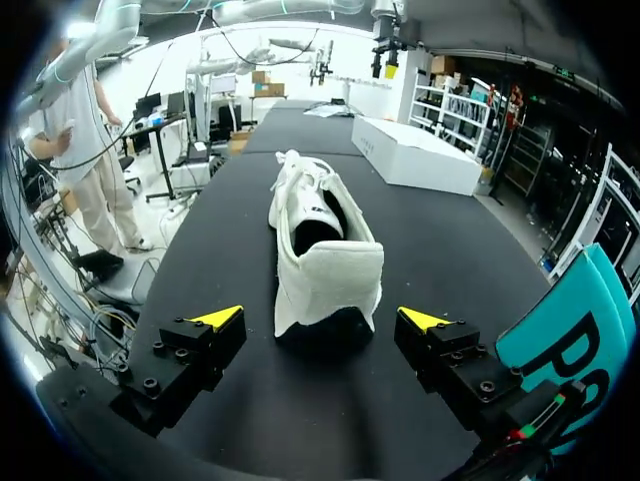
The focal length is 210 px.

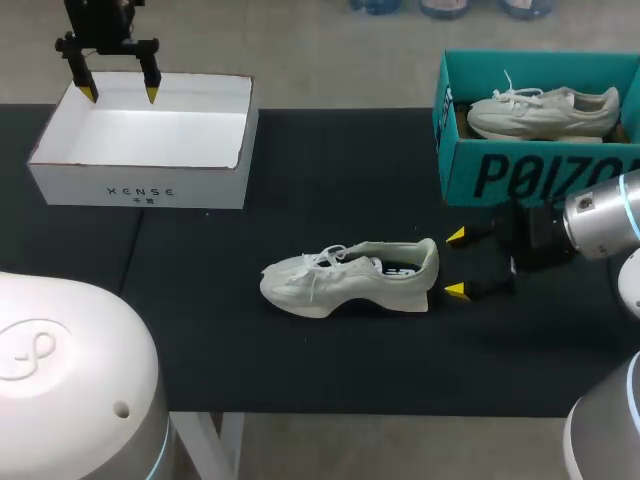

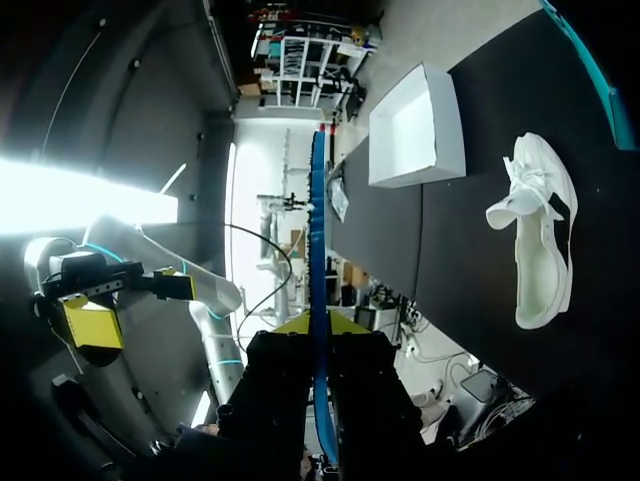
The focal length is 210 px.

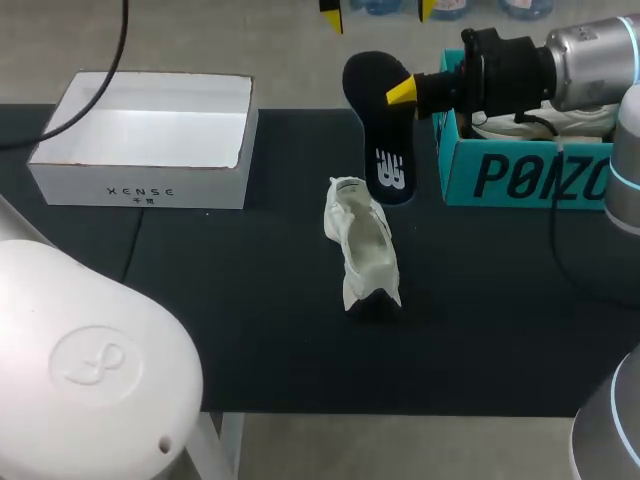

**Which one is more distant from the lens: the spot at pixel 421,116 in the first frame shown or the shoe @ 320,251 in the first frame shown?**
the spot at pixel 421,116 in the first frame shown

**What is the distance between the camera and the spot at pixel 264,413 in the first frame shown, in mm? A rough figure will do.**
121 mm

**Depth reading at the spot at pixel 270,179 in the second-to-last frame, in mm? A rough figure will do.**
4415 mm

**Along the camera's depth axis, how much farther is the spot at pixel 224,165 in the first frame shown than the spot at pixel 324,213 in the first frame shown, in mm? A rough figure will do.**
276 mm

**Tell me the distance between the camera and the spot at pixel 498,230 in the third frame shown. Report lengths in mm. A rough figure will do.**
308 mm

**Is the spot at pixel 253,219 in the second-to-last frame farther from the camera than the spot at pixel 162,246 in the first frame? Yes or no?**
yes

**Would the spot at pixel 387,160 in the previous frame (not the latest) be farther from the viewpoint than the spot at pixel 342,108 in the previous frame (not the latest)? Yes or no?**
no

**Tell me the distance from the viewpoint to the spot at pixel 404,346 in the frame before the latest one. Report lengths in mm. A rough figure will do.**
1814 mm

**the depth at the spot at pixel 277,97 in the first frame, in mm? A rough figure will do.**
3467 mm

